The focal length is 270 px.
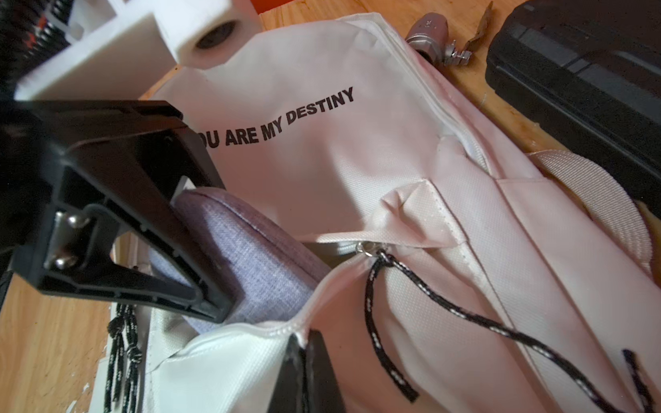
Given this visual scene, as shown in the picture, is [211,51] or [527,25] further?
[527,25]

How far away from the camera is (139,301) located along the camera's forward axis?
0.358 feet

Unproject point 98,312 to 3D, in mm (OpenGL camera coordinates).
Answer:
(-231, -98, -249)

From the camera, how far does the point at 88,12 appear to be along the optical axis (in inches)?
3.28

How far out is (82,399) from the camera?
21.8cm

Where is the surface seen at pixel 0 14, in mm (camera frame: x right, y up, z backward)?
(-102, 56, -71)

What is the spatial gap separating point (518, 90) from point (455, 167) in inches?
5.25

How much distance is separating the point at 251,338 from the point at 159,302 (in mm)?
47

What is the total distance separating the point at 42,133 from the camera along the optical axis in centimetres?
8.2

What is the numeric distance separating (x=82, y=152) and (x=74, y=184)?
0.035 ft

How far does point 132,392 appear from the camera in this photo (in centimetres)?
18.8

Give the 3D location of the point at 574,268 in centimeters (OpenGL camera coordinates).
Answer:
(11.9, -2.8, -14.6)

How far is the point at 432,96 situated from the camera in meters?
0.23

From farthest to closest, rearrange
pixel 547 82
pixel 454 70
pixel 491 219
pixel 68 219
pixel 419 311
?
1. pixel 454 70
2. pixel 547 82
3. pixel 491 219
4. pixel 419 311
5. pixel 68 219

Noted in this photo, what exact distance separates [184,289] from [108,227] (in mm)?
39

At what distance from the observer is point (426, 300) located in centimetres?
13.2

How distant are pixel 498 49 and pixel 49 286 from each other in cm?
34.3

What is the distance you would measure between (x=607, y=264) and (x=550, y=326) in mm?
47

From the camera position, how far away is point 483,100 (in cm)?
28.9

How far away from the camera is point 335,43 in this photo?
0.27 meters

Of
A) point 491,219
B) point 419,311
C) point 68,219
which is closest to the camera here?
point 68,219

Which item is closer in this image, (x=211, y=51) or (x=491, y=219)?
(x=211, y=51)

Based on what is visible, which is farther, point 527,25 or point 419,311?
point 527,25
